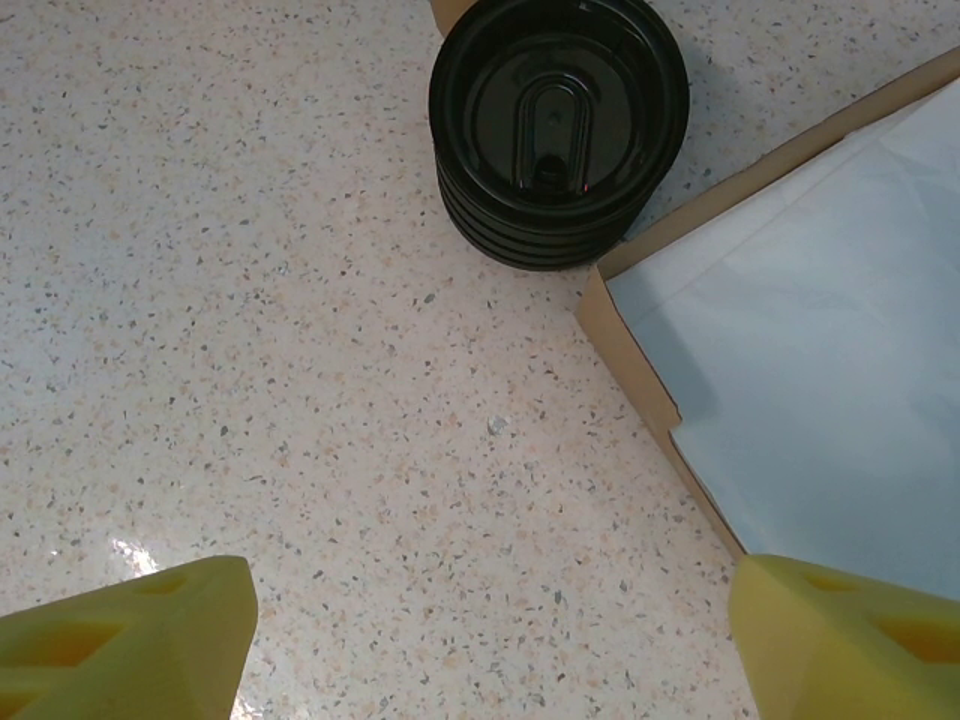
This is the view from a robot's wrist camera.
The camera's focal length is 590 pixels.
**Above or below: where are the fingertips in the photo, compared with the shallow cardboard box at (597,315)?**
Below.

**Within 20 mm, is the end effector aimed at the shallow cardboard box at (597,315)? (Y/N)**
N.

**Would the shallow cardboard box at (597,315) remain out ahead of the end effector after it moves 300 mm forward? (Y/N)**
N.

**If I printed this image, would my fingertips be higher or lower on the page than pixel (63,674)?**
Higher.

